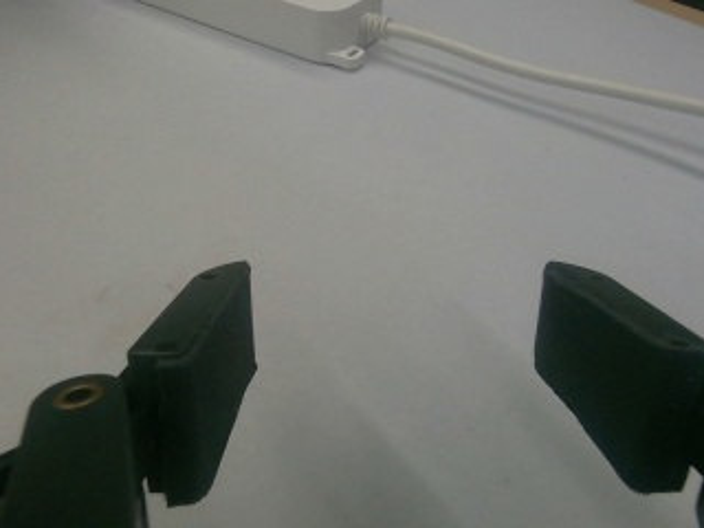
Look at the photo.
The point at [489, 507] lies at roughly 12.8 centimeters from the camera.
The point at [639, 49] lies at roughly 32.8 centimeters from the camera.
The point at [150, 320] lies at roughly 16.0 centimeters from the camera.
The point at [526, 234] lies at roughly 20.0 centimeters from the camera.
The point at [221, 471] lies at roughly 12.9 centimeters from the camera.
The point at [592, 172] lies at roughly 23.1 centimeters from the camera.
